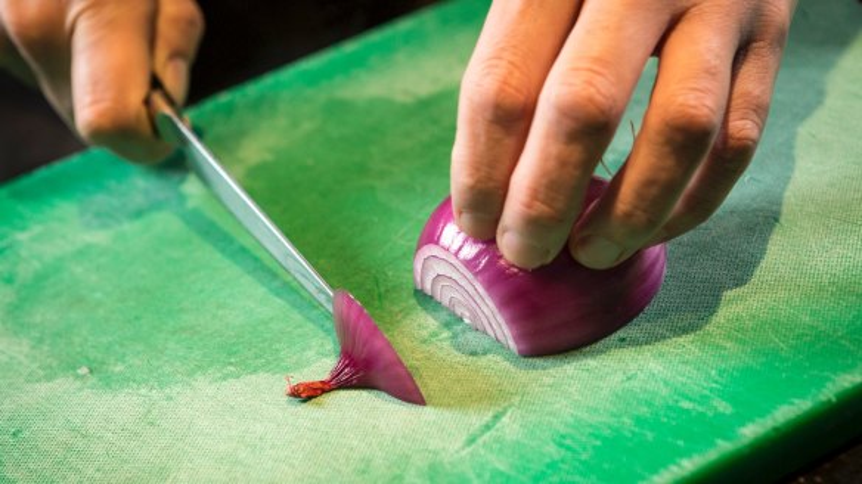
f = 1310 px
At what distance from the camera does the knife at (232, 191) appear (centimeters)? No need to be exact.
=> About 44 centimeters from the camera.
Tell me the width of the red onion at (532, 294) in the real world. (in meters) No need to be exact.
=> About 0.07 meters, judging by the image.
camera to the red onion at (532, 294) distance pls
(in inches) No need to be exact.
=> Estimated at 14 inches.
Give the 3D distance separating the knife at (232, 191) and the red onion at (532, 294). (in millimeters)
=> It comes to 126 millimeters.
